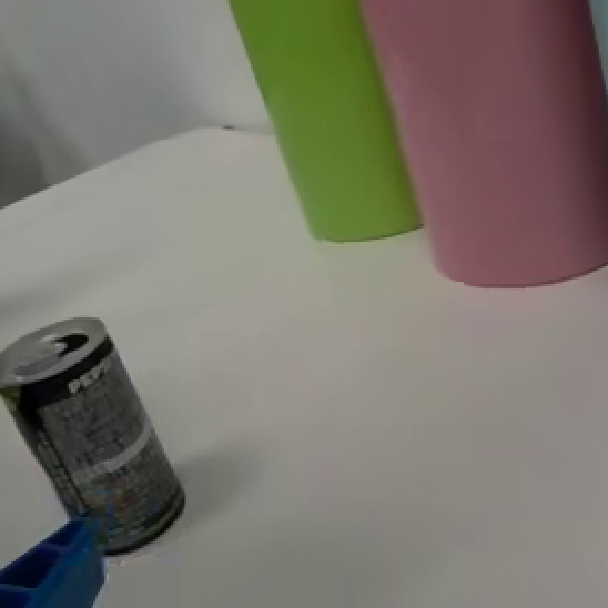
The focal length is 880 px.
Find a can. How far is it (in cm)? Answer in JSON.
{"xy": [72, 398], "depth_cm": 37.0}
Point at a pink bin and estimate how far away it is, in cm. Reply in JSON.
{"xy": [482, 38], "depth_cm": 47.5}
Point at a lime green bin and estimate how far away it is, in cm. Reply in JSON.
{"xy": [296, 12], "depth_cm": 59.7}
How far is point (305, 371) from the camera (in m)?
0.52
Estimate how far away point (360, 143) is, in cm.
63.9
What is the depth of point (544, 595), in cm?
32.8
